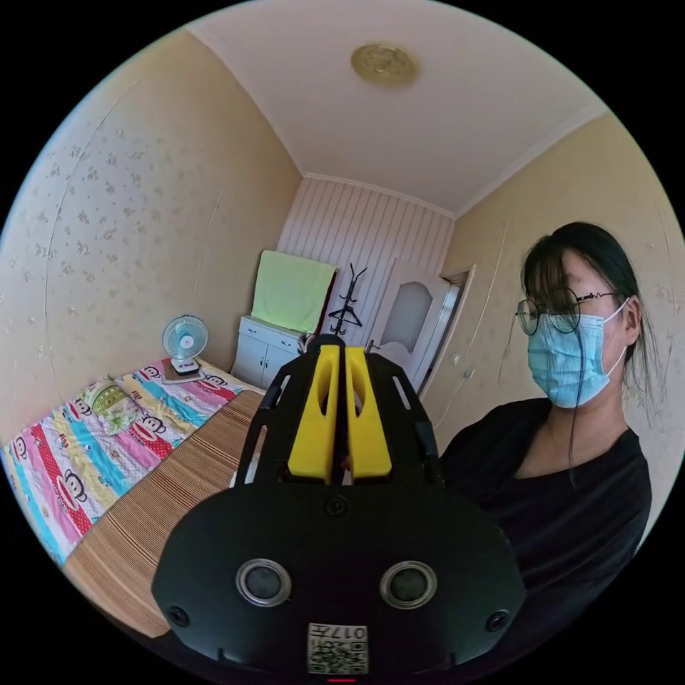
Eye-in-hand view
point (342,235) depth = 279 cm
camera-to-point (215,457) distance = 86 cm
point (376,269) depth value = 284 cm
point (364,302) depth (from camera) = 294 cm
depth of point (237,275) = 233 cm
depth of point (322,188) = 266 cm
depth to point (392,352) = 298 cm
